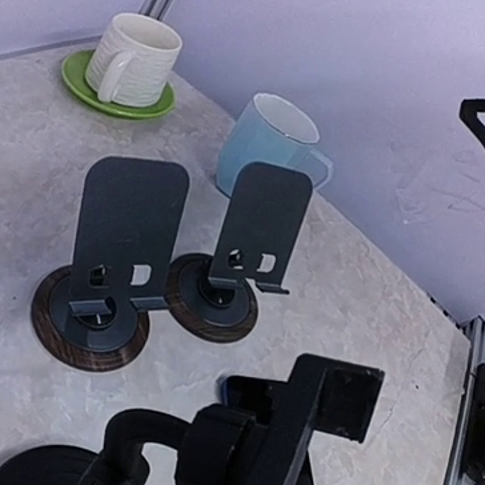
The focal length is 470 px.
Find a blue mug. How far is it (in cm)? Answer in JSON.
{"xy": [275, 132], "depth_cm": 43.8}
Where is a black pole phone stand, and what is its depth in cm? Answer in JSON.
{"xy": [91, 305], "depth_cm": 29.1}
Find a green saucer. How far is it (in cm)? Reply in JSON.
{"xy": [73, 67], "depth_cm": 49.1}
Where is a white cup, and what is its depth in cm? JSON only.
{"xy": [133, 60], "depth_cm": 46.0}
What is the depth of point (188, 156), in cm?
52.9
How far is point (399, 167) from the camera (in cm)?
65.1
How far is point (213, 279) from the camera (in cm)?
35.9
